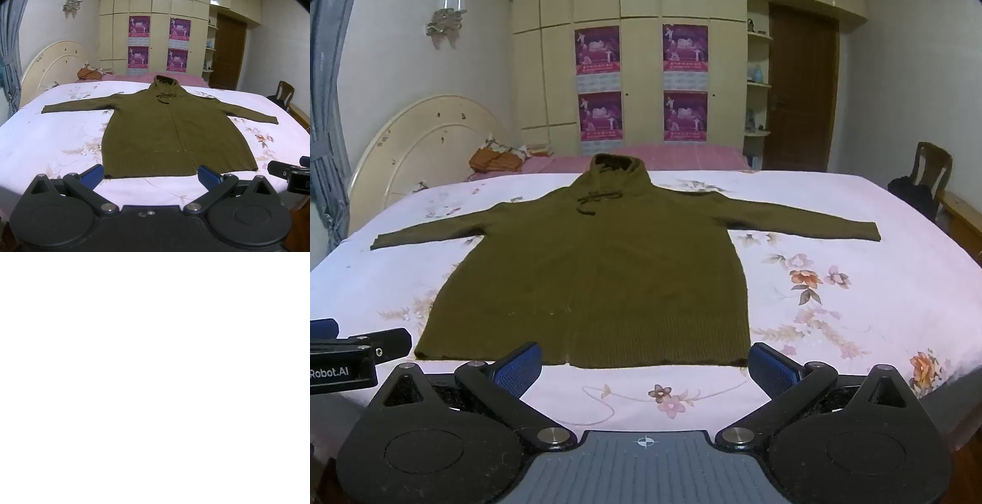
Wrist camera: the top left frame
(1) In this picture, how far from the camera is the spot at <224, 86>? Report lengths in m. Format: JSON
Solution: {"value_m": 2.990}
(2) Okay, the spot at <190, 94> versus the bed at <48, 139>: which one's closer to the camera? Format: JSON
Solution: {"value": "bed at <48, 139>"}
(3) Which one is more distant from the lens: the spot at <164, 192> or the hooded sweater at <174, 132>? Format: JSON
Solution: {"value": "hooded sweater at <174, 132>"}
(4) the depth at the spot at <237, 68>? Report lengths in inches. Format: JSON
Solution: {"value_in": 106.6}
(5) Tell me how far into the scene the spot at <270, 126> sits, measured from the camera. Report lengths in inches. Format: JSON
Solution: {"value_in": 17.4}
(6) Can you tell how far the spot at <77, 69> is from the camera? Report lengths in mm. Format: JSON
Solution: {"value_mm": 1603}
